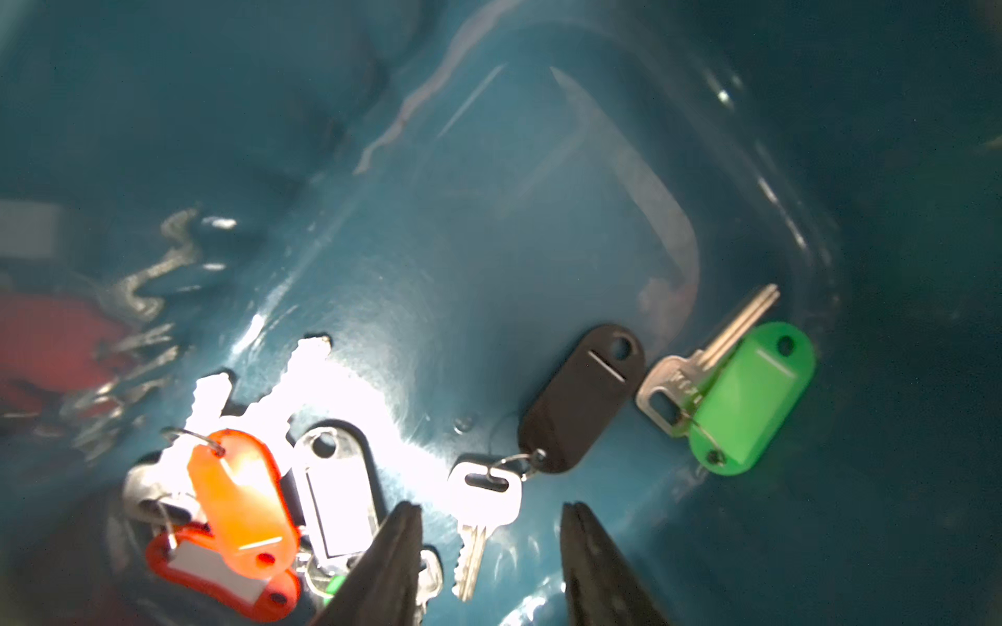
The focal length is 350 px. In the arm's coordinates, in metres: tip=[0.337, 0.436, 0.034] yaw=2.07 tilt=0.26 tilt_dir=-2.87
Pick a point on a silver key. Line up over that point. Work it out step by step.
Silver key: at (486, 499)
Where the gripper would land: (487, 468)
Error right in the picture ≈ 0.000 m
Error up in the picture ≈ -0.011 m
Picture right, in the arm's axes = (cos(yaw), sin(yaw)) = (cos(2.07), sin(2.07)) = (-0.479, 0.878)
Picture up, in the arm's axes = (-sin(yaw), cos(yaw)) = (-0.878, -0.479)
Move = error right × picture right + error up × picture up = 0.000 × (-0.479, 0.878) + (-0.011) × (-0.878, -0.479) = (0.010, 0.005) m
New position = tip + move = (0.337, 0.436) + (0.010, 0.005) = (0.347, 0.441) m
Length of the move = √(0.010² + 0.005²) = 0.011 m
Already lined up (within 0.02 m)? 0.011 < 0.02, so yes
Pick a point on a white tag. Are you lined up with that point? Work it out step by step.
White tag: at (337, 494)
Where the gripper would land: (487, 468)
Error right in the picture ≈ -0.047 m
Error up in the picture ≈ -0.005 m
Picture right, in the arm's axes = (cos(yaw), sin(yaw)) = (cos(2.07), sin(2.07)) = (-0.479, 0.878)
Picture up, in the arm's axes = (-sin(yaw), cos(yaw)) = (-0.878, -0.479)
Move = error right × picture right + error up × picture up = -0.047 × (-0.479, 0.878) + (-0.005) × (-0.878, -0.479) = (0.027, -0.039) m
New position = tip + move = (0.337, 0.436) + (0.027, -0.039) = (0.364, 0.397) m
Length of the move = √(0.027² + (-0.039)²) = 0.047 m
Lined up (within 0.02 m)? 0.047 ≥ 0.02, so no
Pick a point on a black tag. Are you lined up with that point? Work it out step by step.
Black tag: at (583, 397)
Where the gripper would land: (487, 468)
Error right in the picture ≈ 0.029 m
Error up in the picture ≈ 0.024 m
Picture right, in the arm's axes = (cos(yaw), sin(yaw)) = (cos(2.07), sin(2.07)) = (-0.479, 0.878)
Picture up, in the arm's axes = (-sin(yaw), cos(yaw)) = (-0.878, -0.479)
Move = error right × picture right + error up × picture up = 0.029 × (-0.479, 0.878) + 0.024 × (-0.878, -0.479) = (-0.035, 0.014) m
New position = tip + move = (0.337, 0.436) + (-0.035, 0.014) = (0.302, 0.450) m
Length of the move = √((-0.035)² + 0.014²) = 0.038 m
Lined up (within 0.02 m)? 0.038 ≥ 0.02, so no
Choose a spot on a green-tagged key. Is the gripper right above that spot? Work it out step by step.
Green-tagged key: at (750, 400)
Where the gripper would land: (487, 468)
Error right in the picture ≈ 0.079 m
Error up in the picture ≈ 0.024 m
Picture right, in the arm's axes = (cos(yaw), sin(yaw)) = (cos(2.07), sin(2.07)) = (-0.479, 0.878)
Picture up, in the arm's axes = (-sin(yaw), cos(yaw)) = (-0.878, -0.479)
Move = error right × picture right + error up × picture up = 0.079 × (-0.479, 0.878) + 0.024 × (-0.878, -0.479) = (-0.059, 0.058) m
New position = tip + move = (0.337, 0.436) + (-0.059, 0.058) = (0.278, 0.494) m
Length of the move = √((-0.059)² + 0.058²) = 0.083 m
Lined up (within 0.02 m)? 0.083 ≥ 0.02, so no
